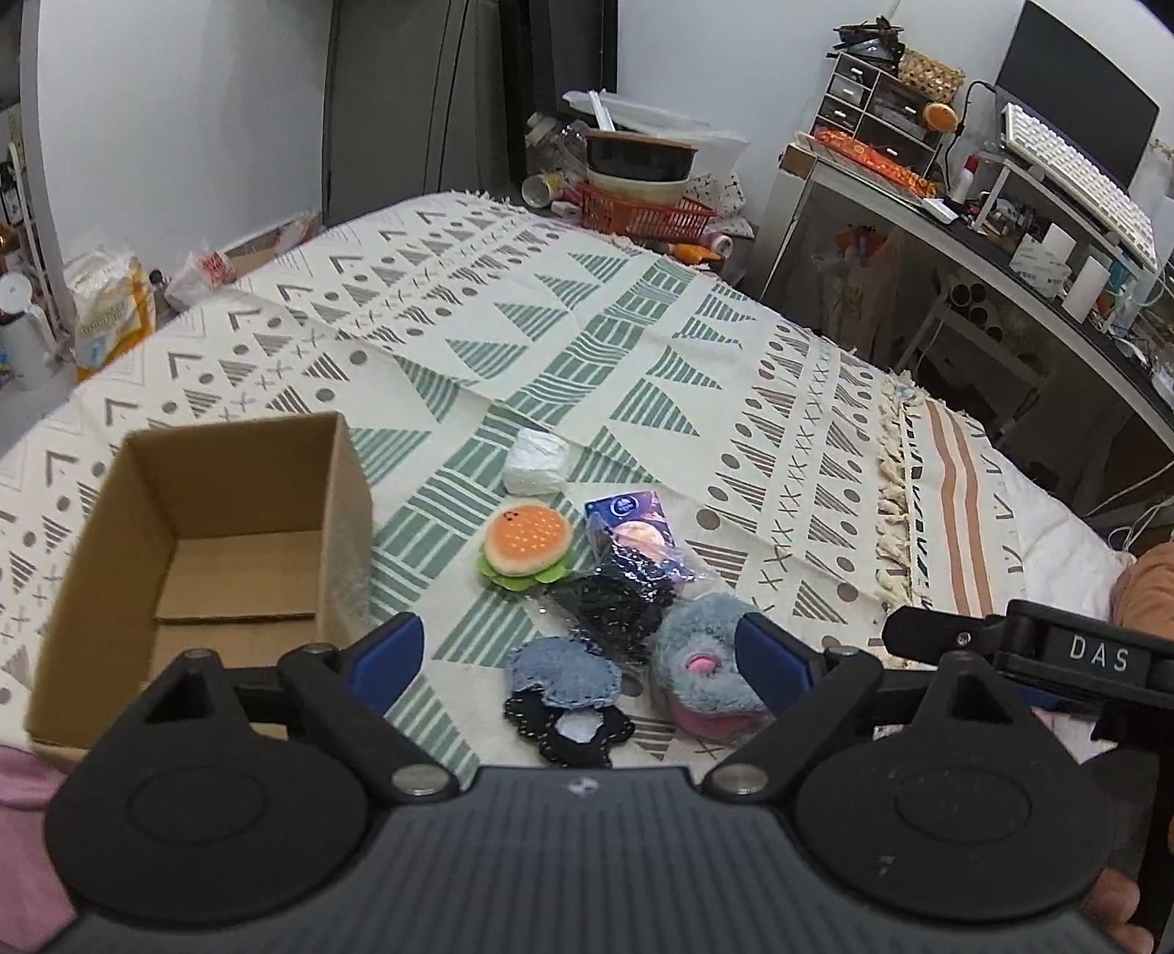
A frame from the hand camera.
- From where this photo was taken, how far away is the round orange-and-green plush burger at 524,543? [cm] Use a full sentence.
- The depth of the round orange-and-green plush burger at 524,543 is 32.1 cm.
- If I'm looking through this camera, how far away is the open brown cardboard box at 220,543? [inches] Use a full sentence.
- The range from the camera to the open brown cardboard box at 220,543 is 12.2 in.
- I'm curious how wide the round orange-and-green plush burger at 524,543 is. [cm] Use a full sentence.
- The breadth of the round orange-and-green plush burger at 524,543 is about 5.0 cm.
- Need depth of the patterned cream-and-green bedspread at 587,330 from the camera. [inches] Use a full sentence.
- From the viewpoint of this photo, the patterned cream-and-green bedspread at 587,330 is 21.4 in away.
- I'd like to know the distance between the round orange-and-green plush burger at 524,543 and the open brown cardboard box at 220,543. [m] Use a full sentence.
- The direct distance between the round orange-and-green plush burger at 524,543 and the open brown cardboard box at 220,543 works out to 0.210 m.
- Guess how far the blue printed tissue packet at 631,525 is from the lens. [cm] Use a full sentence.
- The blue printed tissue packet at 631,525 has a depth from the camera of 35.6 cm.
